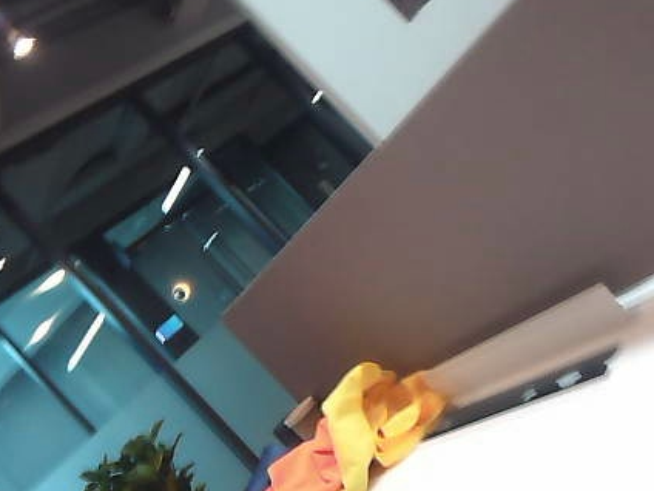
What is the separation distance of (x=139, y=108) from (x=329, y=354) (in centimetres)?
333.6

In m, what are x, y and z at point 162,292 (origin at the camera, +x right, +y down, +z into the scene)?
(-1.081, 0.310, 4.569)

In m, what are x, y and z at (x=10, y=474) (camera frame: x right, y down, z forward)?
(-1.816, 1.313, 3.961)

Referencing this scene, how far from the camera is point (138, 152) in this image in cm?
455.9

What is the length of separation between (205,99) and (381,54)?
2.449m

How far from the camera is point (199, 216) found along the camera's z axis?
4791 millimetres

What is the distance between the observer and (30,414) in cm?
410.1

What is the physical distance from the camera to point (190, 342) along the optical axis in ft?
14.652

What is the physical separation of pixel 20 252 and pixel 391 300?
3811 mm

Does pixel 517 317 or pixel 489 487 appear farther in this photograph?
pixel 517 317

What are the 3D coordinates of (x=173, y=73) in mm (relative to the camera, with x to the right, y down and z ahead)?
(-911, -1021, 4128)

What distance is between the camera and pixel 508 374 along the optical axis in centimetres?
96.6

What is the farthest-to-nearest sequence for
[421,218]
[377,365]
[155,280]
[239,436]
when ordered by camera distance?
[155,280], [239,436], [377,365], [421,218]

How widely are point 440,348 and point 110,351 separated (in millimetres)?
3609

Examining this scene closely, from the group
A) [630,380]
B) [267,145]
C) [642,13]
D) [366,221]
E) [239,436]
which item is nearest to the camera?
[642,13]

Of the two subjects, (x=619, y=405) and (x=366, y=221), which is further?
(x=366, y=221)

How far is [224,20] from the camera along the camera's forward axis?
165.54 inches

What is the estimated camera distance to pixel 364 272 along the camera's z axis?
107.2cm

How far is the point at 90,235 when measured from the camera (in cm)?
459.5

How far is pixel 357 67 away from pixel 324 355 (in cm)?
152.2

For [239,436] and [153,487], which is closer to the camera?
[153,487]

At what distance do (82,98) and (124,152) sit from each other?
26.24 inches

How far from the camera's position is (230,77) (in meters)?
4.732
